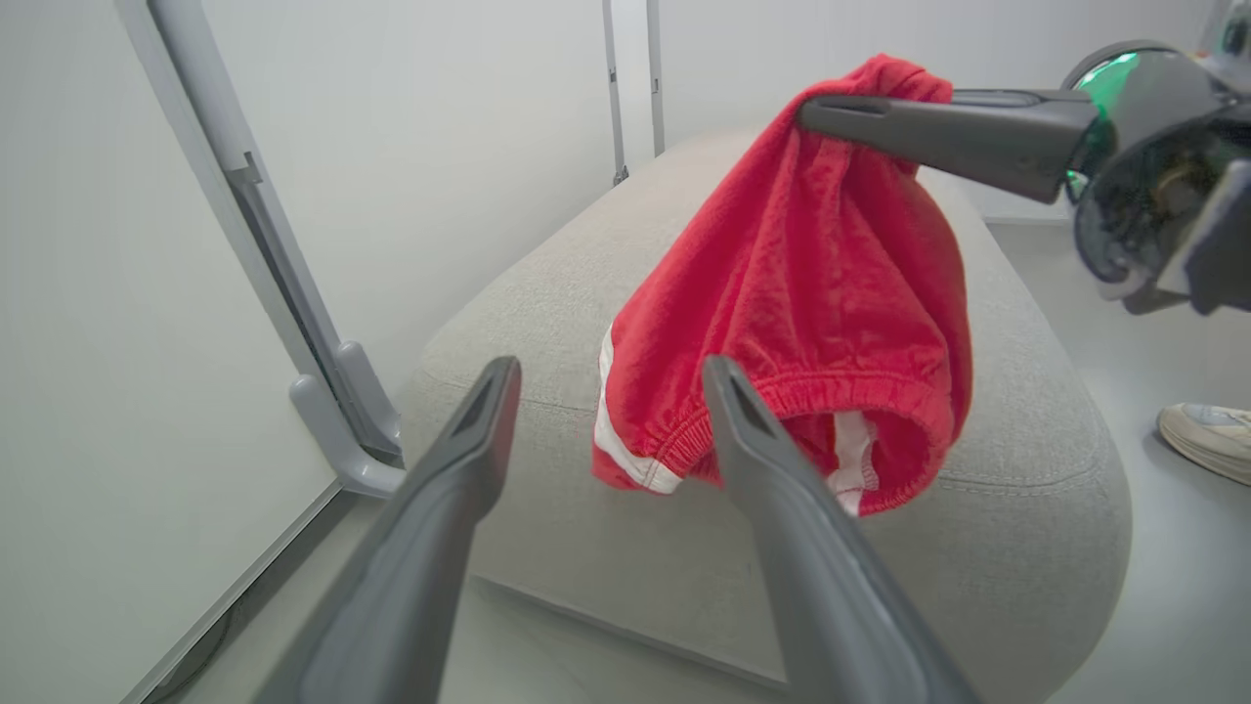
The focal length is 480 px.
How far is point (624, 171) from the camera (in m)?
1.523
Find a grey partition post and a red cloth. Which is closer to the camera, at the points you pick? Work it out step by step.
Grey partition post: at (345, 377), depth ≈ 65.5 cm
Red cloth: at (805, 282), depth ≈ 17.7 cm
Comparison: 17.7 < 65.5
Closer to the camera: red cloth
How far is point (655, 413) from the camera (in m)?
0.202
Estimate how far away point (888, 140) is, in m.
0.149
